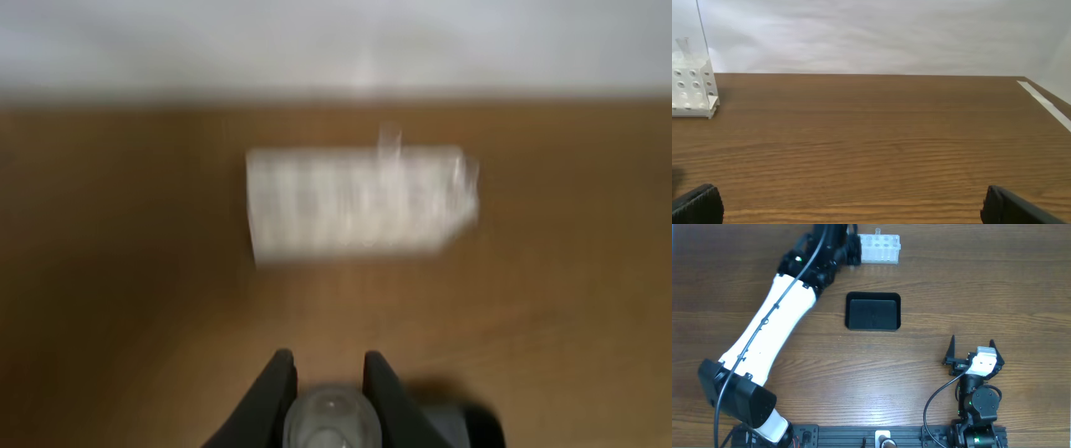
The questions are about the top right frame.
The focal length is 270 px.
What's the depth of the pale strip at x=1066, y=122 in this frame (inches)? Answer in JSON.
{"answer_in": 21.1}

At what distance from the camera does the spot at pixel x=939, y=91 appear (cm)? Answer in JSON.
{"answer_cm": 59.7}

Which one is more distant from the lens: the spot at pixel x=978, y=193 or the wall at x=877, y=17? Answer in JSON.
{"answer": "wall at x=877, y=17"}

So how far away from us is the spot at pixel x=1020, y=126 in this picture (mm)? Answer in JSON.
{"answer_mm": 506}

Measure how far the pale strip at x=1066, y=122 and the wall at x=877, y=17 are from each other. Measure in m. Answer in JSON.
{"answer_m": 0.425}

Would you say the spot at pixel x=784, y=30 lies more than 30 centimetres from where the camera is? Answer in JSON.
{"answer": true}

